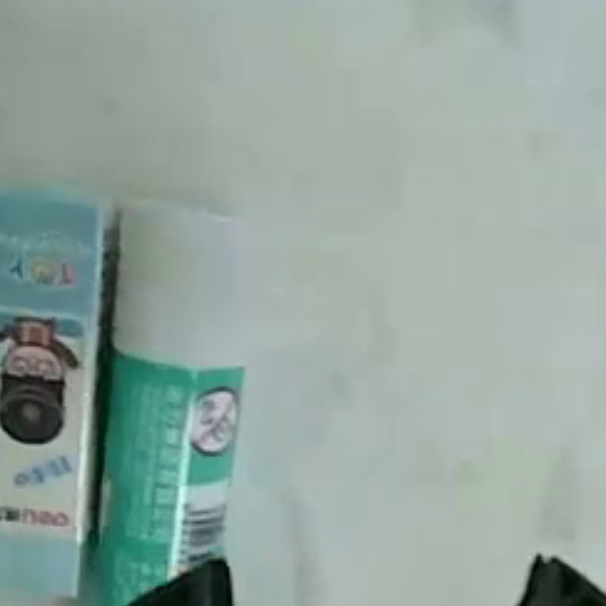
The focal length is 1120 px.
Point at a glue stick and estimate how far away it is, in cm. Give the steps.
Position in the image: (178, 295)
Edge pixels: (112, 408), (239, 417)
Apparent size = sqrt((239 - 112)**2 + (417 - 408)**2) = 127 px
Actual size ~ 1.9 cm
Distance from the camera = focal length * actual size / apparent size = 1120 * 1.9 / 127 = 16.8 cm
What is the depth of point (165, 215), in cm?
16.1
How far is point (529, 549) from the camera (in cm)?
18.9
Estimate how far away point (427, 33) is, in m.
0.168
